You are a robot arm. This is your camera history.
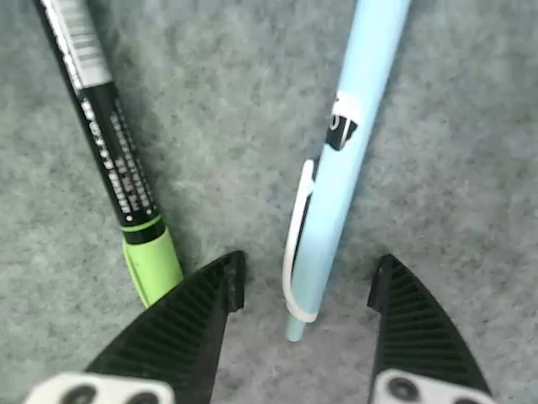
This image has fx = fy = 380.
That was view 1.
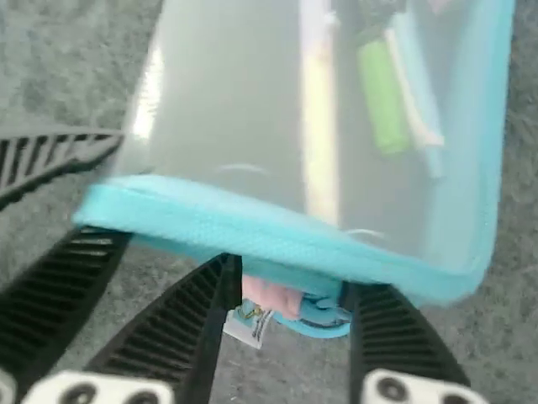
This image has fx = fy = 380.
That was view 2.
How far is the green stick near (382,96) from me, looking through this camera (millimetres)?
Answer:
About 196 mm
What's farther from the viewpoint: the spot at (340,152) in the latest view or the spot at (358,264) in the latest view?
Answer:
The spot at (340,152) in the latest view
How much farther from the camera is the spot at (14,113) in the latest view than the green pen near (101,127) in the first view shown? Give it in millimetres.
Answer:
100 mm
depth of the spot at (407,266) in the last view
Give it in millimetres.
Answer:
About 119 mm
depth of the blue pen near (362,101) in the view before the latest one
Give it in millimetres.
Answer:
About 96 mm
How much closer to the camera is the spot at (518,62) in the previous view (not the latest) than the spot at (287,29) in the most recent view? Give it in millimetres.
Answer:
87 mm
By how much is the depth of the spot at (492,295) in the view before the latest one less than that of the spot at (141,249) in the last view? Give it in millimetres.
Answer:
76 mm
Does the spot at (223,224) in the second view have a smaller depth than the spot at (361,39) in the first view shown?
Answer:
No
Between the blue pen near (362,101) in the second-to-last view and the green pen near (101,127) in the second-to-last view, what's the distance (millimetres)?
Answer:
About 65 mm
